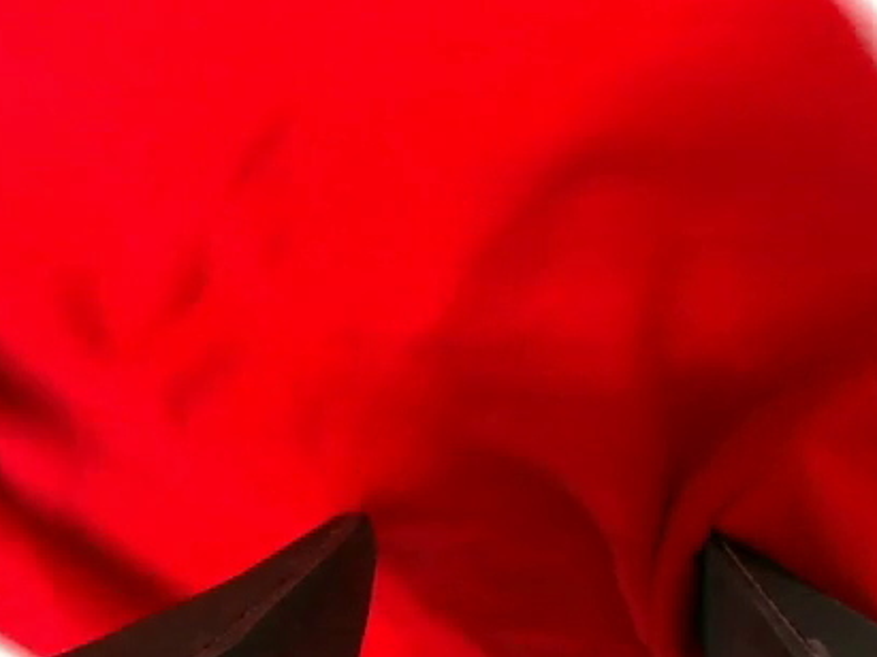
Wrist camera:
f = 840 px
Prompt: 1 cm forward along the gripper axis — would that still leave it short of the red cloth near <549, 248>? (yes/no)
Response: yes

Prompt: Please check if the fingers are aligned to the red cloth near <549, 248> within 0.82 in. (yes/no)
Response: no

